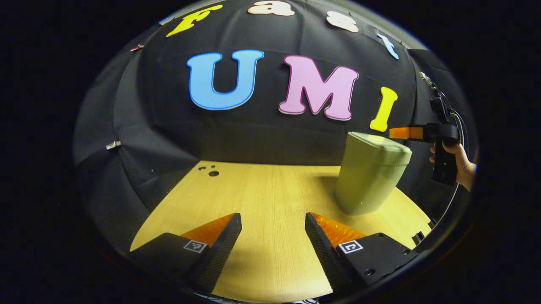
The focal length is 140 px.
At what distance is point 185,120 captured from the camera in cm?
53.2

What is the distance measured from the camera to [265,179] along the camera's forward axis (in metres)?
0.604

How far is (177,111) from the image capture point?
1.628 feet

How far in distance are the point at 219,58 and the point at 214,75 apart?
3.65 inches

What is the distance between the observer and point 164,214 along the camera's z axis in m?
0.310

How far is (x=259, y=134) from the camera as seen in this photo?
0.607 m

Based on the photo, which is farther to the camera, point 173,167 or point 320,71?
point 173,167

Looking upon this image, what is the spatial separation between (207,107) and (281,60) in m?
0.389

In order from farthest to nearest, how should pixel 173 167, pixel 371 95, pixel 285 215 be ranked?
pixel 173 167
pixel 371 95
pixel 285 215

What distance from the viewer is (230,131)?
589 mm

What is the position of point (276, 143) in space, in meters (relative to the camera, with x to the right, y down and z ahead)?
(0.025, -0.070, 0.636)

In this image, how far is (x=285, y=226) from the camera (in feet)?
1.148

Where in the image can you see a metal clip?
(113,145)

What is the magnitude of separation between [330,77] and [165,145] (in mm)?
896

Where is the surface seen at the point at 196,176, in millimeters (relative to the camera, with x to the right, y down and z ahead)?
(-355, 110, 570)

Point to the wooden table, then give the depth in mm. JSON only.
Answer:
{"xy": [262, 198], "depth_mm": 477}

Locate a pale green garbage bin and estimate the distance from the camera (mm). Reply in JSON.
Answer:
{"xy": [369, 173], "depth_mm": 289}

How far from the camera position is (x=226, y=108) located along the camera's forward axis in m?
0.517

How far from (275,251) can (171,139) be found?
0.725 metres

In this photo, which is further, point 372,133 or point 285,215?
point 372,133
